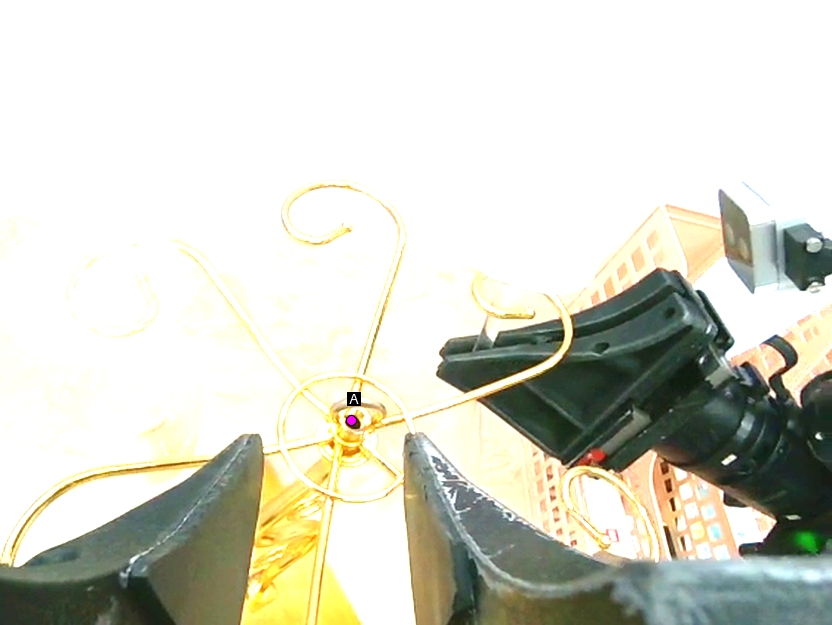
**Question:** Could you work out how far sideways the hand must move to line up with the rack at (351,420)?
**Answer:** right 0.3 cm

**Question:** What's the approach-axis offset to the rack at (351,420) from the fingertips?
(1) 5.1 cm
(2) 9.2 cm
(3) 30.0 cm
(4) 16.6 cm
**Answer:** 1

